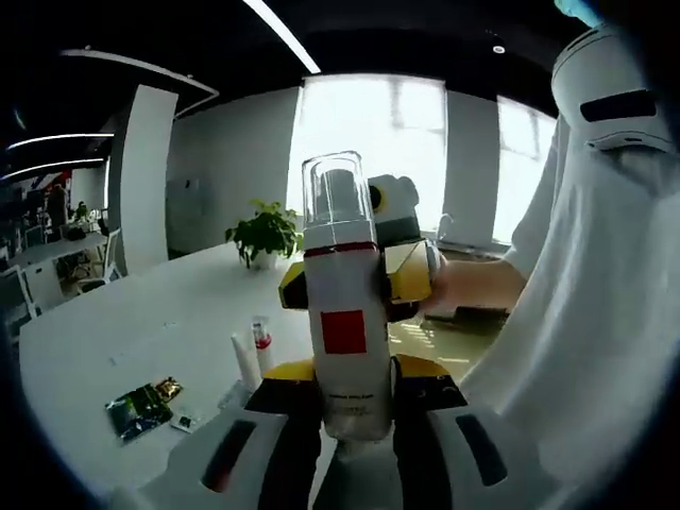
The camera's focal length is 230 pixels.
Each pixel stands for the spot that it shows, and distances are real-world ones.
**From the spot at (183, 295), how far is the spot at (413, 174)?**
232 cm

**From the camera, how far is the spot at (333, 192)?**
8 cm

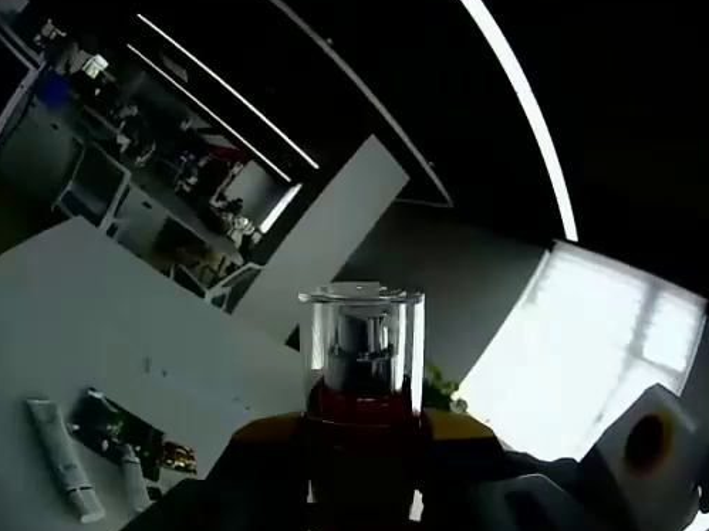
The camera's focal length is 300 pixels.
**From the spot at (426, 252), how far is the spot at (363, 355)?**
356 cm

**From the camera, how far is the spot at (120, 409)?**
34 cm

